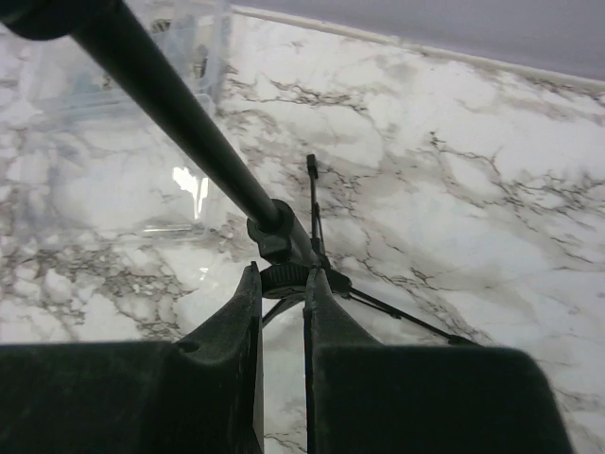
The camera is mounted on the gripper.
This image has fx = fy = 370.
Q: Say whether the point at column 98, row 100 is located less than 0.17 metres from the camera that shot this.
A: nope
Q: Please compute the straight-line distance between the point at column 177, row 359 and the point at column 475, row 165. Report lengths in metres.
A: roughly 0.309 metres
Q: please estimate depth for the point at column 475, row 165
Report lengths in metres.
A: Around 0.300 metres.
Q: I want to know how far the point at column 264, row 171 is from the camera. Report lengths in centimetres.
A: Somewhere near 33.6 centimetres.
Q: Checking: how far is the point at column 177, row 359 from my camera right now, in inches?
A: I'd estimate 1.6 inches.
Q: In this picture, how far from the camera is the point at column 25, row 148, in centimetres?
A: That's 40.7 centimetres.
